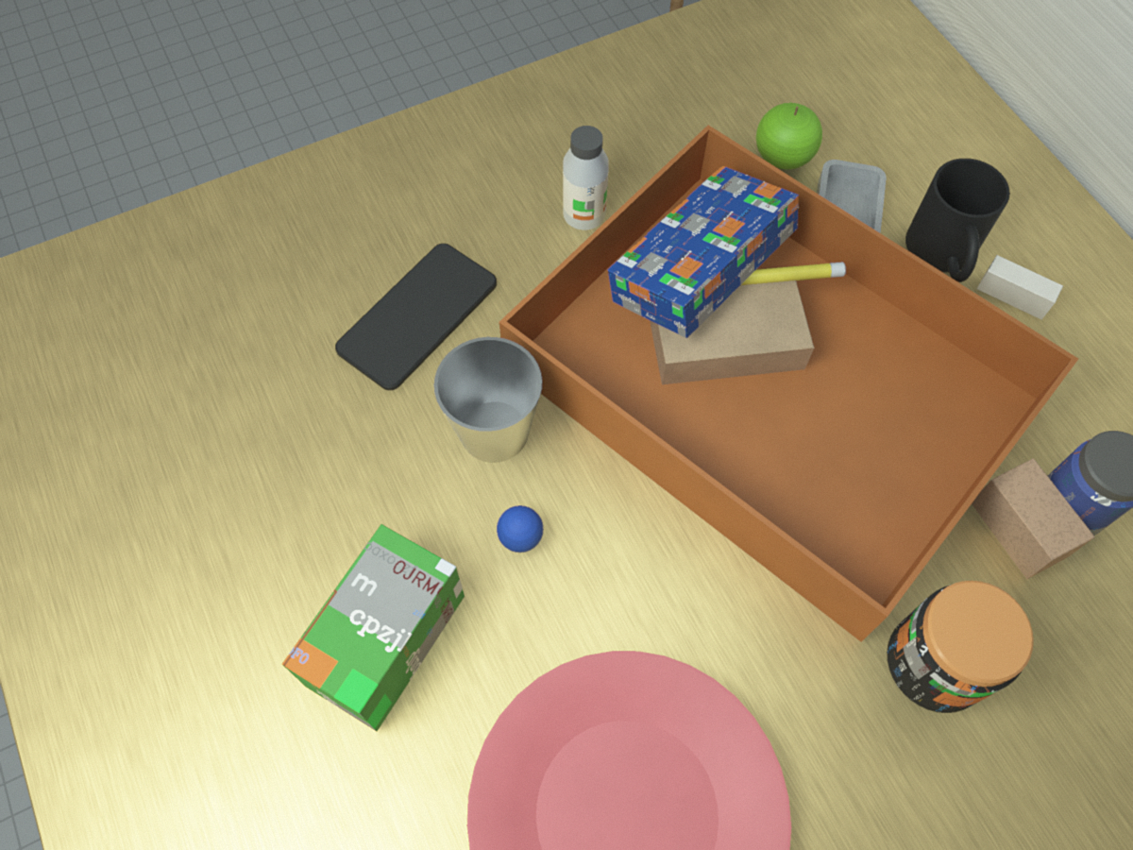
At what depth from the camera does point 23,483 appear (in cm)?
89.6

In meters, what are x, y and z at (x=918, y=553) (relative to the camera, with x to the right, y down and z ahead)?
(0.301, 0.110, 0.866)

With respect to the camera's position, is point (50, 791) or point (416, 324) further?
point (416, 324)

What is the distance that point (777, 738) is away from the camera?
0.80m

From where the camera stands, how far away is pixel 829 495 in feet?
2.92

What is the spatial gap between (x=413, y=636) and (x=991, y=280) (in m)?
0.64

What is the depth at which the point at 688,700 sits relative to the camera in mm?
799

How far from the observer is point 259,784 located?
0.78 metres

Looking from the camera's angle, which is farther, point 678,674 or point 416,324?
point 416,324

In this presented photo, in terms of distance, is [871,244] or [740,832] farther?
[871,244]

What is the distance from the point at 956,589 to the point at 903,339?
0.29 m

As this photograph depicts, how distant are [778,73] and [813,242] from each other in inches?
9.56

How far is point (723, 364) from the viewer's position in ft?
3.01

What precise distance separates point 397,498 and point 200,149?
5.455ft

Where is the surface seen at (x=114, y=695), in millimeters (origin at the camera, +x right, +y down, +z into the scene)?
(-363, 217, 813)

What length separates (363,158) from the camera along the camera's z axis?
3.485ft

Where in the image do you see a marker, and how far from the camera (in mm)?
[796, 273], 928 mm

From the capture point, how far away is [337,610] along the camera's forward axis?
2.507ft

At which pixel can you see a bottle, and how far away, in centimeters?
(585, 178), 95.3 centimeters
